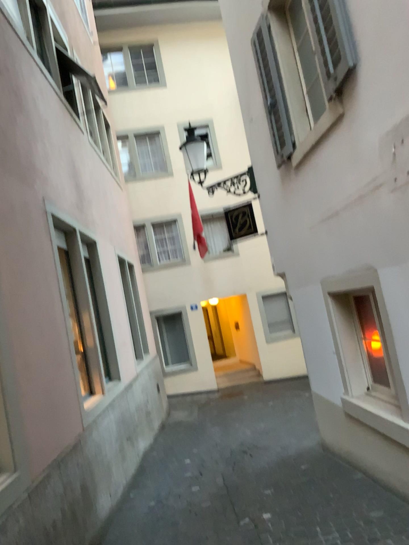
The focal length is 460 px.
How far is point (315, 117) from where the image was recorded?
176 inches

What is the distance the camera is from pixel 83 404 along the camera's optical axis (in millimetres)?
4703

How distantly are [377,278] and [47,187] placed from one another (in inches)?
129

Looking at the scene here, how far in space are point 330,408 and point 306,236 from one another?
6.11 ft

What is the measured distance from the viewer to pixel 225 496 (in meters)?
4.38

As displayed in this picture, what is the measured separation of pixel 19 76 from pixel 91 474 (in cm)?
389

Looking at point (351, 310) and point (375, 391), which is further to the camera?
point (351, 310)

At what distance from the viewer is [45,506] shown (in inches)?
122

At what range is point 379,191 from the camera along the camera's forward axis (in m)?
3.12

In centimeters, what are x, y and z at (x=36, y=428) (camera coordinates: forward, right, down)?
(328, -120, 116)

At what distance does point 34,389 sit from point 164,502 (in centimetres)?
201

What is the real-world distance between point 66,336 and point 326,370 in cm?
275

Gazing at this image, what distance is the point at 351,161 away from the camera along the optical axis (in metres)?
3.44

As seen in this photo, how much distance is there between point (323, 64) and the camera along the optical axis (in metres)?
3.52

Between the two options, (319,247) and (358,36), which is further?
(319,247)

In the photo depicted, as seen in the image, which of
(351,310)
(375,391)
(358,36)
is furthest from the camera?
(351,310)

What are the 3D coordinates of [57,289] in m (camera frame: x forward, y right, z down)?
(4.48, -1.44, 0.23)

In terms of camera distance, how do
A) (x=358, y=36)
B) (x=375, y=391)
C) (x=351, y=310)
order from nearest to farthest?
(x=358, y=36)
(x=375, y=391)
(x=351, y=310)

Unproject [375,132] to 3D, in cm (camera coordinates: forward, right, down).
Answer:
(302, 113, -89)

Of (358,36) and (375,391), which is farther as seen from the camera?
(375,391)

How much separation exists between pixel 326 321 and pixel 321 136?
186 centimetres

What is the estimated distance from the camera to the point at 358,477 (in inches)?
164

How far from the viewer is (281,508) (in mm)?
3857
